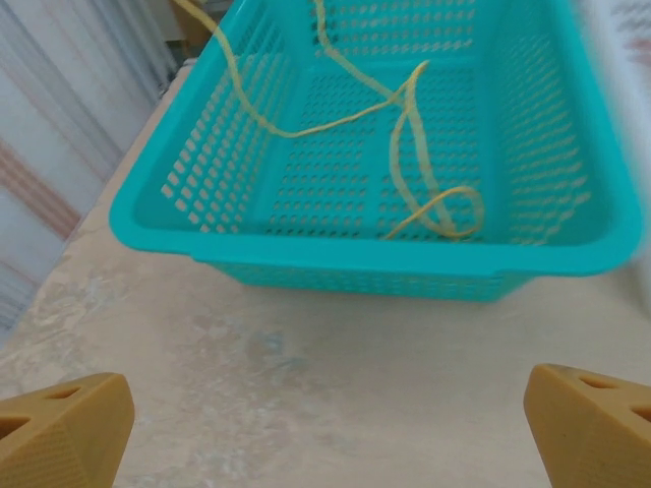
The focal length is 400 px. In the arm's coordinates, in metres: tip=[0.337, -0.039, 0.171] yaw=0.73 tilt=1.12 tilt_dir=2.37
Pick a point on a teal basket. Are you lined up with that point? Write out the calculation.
Teal basket: pixel (275, 210)
Going straight down, the gripper lands at: (366, 476)
Error right in the picture ≈ -0.063 m
Error up in the picture ≈ 0.193 m
Picture right, in the arm's axes = (cos(yaw), sin(yaw)) = (cos(0.73), sin(0.73)) = (0.745, 0.667)
Picture up, in the arm's axes = (-sin(yaw), cos(yaw)) = (-0.667, 0.745)
Move = error right × picture right + error up × picture up = -0.063 × (0.745, 0.667) + 0.193 × (-0.667, 0.745) = (-0.176, 0.102) m
New position = tip + move = (0.337, -0.039) + (-0.176, 0.102) = (0.161, 0.063) m
Distance to move = √((-0.176)² + 0.102²) = 0.203 m
Lined up (within 0.02 m)? 0.203 ≥ 0.02, so no
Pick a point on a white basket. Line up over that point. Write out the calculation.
White basket: pixel (617, 61)
Going straight down, the gripper lands at: (366, 476)
Error right in the picture ≈ 0.159 m
Error up in the picture ≈ 0.182 m
Picture right, in the arm's axes = (cos(yaw), sin(yaw)) = (cos(0.73), sin(0.73)) = (0.745, 0.667)
Picture up, in the arm's axes = (-sin(yaw), cos(yaw)) = (-0.667, 0.745)
Move = error right × picture right + error up × picture up = 0.159 × (0.745, 0.667) + 0.182 × (-0.667, 0.745) = (-0.003, 0.242) m
New position = tip + move = (0.337, -0.039) + (-0.003, 0.242) = (0.334, 0.203) m
Distance to move = √((-0.003)² + 0.242²) = 0.242 m
Lined up to begin with (within 0.02 m)? 0.242 ≥ 0.02, so no
